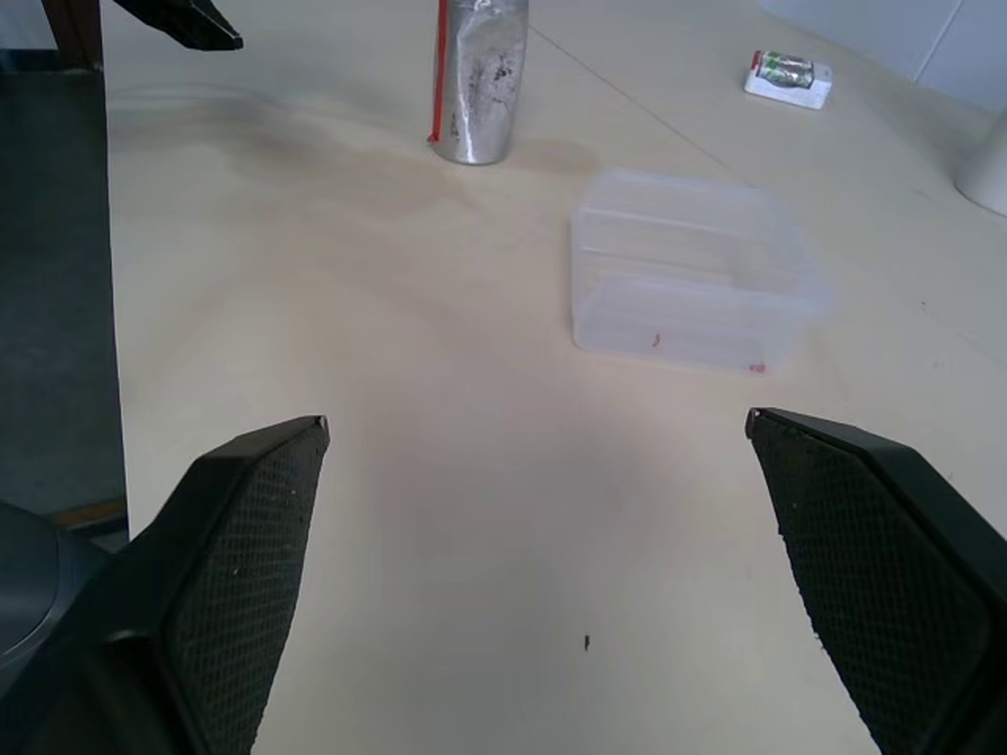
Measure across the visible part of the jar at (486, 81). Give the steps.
Real size ~ 5.1 cm
Opposite edges: (434, 78), (520, 84)
Apparent size = sqrt((520 - 434)**2 + (84 - 78)**2) = 86 px
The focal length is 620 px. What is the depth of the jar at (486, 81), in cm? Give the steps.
Distance from the camera = focal length * real size / apparent size = 620 * 5.1 / 86 = 36.8 cm
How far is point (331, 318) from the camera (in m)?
0.29
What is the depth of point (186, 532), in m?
0.06
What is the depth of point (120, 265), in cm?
29.3
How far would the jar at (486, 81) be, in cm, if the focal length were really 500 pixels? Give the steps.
Distance from the camera = focal length * real size / apparent size = 500 * 5.1 / 86 = 29.7 cm
